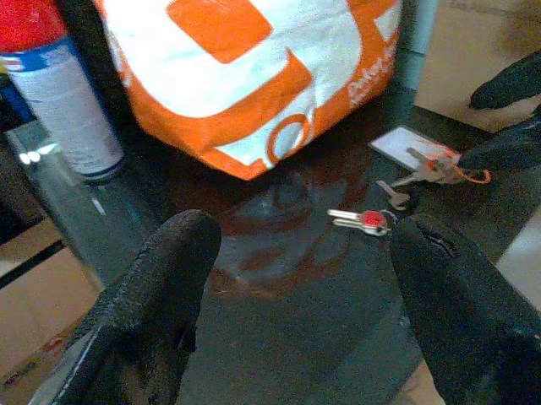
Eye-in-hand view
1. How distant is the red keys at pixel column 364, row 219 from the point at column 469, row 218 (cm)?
9.2 centimetres
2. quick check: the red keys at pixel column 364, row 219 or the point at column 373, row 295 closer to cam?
the point at column 373, row 295
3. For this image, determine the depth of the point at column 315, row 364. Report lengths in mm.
232 millimetres
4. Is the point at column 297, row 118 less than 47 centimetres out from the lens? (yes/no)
yes
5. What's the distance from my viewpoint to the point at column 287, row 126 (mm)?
322 millimetres
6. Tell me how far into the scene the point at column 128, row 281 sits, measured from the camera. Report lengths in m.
0.064 metres
